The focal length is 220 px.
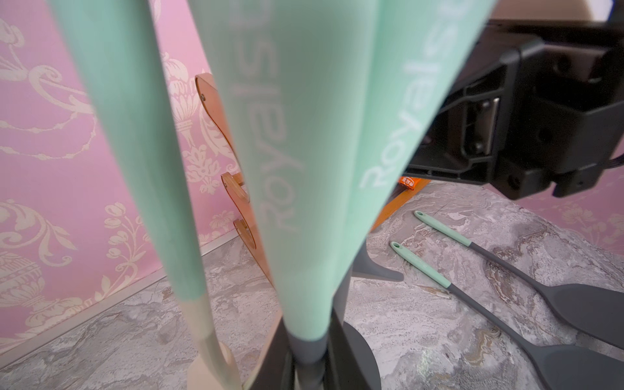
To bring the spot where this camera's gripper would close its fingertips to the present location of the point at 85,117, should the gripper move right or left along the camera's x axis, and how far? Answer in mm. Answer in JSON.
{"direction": "left", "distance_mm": 263}

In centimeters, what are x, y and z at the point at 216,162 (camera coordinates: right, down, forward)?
(-16.3, -4.7, 38.2)

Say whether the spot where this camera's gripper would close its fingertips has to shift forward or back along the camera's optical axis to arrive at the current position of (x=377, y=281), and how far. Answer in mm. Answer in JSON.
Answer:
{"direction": "forward", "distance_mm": 284}

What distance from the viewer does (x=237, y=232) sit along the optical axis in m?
0.46

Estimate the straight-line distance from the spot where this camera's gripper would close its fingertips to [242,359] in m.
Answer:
0.29

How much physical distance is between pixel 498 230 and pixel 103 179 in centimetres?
69.2

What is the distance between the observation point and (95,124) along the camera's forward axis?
0.869 ft

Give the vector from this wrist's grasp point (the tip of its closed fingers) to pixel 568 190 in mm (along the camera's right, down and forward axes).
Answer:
(117, -51, 3)

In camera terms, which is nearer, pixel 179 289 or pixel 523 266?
pixel 179 289

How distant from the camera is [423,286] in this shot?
0.37 m

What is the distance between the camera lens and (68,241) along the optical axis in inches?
12.21

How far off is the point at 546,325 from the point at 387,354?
246 mm

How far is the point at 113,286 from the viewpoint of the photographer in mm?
387

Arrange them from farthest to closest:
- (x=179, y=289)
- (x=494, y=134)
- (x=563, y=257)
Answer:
(x=563, y=257) → (x=494, y=134) → (x=179, y=289)

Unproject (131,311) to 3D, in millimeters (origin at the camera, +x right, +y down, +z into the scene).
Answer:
(-291, 183, 355)

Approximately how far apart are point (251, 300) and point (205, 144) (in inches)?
9.88

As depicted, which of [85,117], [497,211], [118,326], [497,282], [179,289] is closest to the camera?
[179,289]

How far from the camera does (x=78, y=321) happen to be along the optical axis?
34.8 centimetres

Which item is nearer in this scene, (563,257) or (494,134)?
(494,134)

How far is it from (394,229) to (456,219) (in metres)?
0.14

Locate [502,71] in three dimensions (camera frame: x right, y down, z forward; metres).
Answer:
(0.077, -0.045, 0.087)

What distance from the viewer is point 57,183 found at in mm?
271

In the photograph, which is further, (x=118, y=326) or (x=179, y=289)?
(x=118, y=326)

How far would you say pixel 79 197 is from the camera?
292mm

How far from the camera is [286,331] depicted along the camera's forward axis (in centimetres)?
7.6

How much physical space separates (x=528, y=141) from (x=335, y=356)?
0.398 ft

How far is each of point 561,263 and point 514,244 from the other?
0.07m
